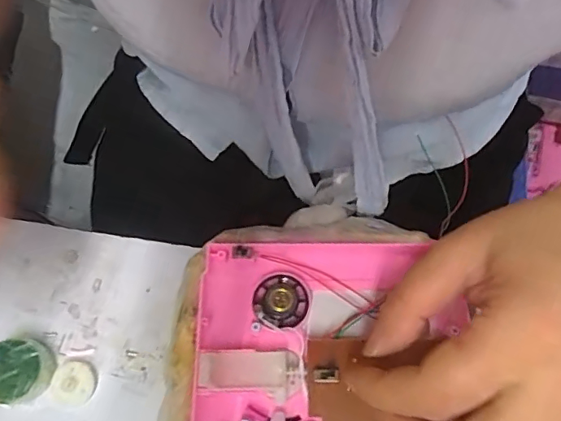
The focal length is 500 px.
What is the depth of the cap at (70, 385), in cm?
27.0
